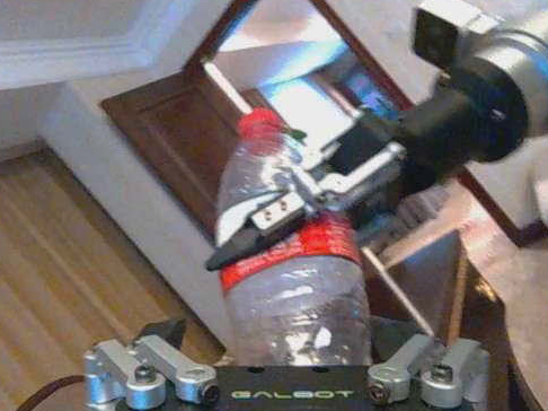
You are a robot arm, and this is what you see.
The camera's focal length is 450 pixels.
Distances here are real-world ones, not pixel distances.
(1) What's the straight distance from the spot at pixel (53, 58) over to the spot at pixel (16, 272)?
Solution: ~3.9 ft.
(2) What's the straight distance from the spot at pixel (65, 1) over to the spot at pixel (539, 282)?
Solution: ~8.5 ft.
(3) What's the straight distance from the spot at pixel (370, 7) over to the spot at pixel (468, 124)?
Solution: ~7.6 ft.
